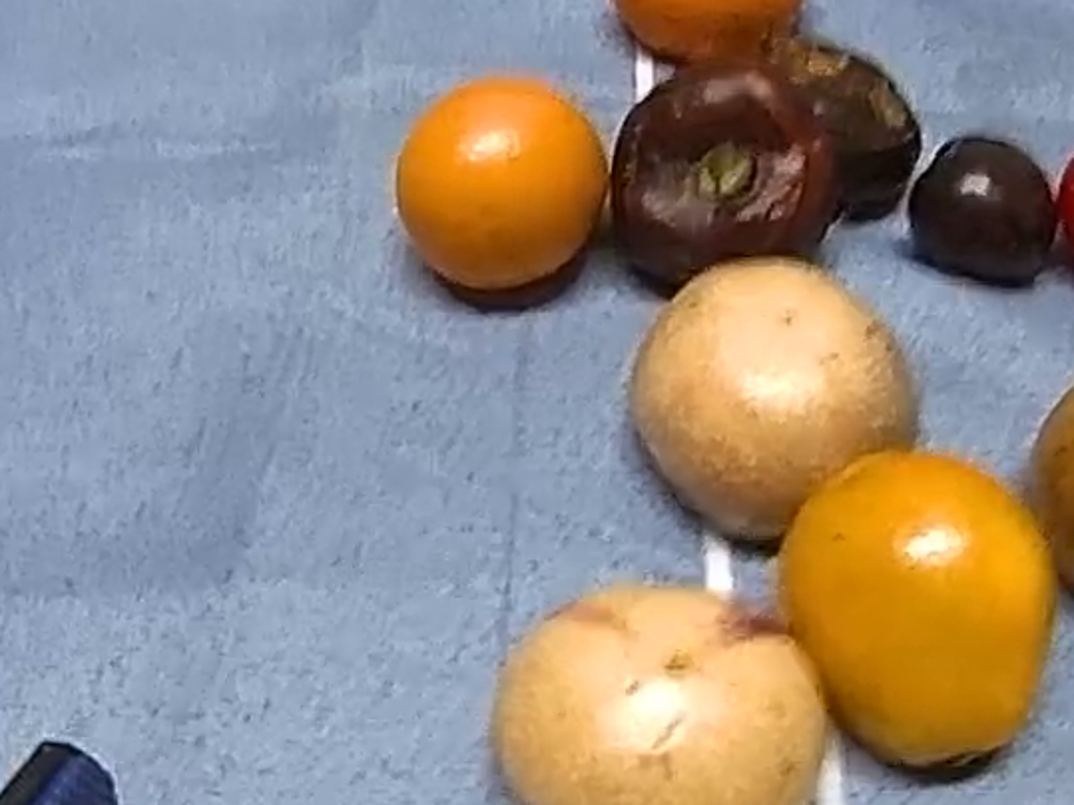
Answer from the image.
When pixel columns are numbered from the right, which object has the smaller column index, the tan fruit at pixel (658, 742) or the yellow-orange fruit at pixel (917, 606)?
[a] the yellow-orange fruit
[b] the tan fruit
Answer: [a]
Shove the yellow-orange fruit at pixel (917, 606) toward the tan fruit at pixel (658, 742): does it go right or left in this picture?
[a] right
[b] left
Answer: [b]
